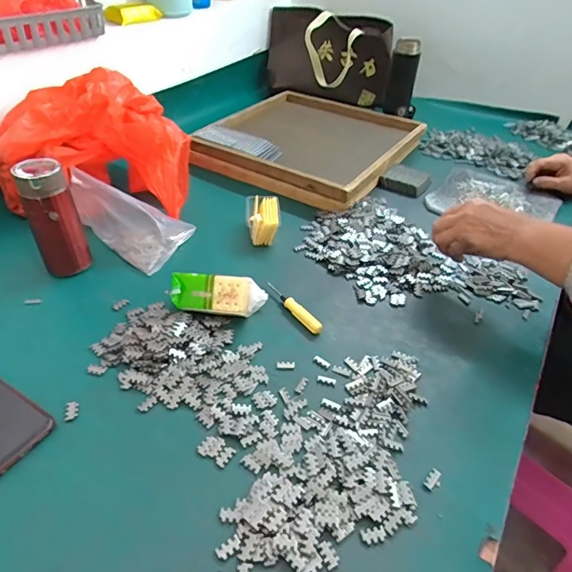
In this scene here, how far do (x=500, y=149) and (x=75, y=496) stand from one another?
3.315ft

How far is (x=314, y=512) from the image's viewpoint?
399 millimetres

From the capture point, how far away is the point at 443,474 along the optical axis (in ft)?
1.44

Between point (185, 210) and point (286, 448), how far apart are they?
52.2 cm

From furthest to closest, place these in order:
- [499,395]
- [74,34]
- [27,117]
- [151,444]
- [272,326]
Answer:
1. [74,34]
2. [27,117]
3. [272,326]
4. [499,395]
5. [151,444]

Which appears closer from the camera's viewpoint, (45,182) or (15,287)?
(45,182)

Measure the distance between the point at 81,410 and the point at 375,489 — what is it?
1.058ft

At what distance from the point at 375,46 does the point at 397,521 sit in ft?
3.59

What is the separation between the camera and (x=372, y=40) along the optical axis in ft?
3.65

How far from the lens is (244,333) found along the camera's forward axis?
575 millimetres

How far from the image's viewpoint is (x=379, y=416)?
48.0 cm

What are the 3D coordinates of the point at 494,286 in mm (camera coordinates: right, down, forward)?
(308, 1, 647)

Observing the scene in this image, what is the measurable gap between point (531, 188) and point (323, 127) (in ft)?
1.46

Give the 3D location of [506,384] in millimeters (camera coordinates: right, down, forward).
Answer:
(265, 119, 527)

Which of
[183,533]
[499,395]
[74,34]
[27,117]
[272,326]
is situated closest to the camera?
[183,533]

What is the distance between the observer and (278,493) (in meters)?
0.41

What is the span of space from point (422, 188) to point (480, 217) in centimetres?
29.9

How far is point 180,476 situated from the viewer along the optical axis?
0.43 m

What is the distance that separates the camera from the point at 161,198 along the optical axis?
2.385 feet

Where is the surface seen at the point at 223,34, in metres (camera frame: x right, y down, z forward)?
(-0.159, -0.637, 1.111)

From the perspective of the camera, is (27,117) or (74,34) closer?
(27,117)

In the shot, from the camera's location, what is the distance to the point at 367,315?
61.0 cm

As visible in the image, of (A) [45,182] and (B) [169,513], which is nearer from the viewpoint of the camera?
(B) [169,513]
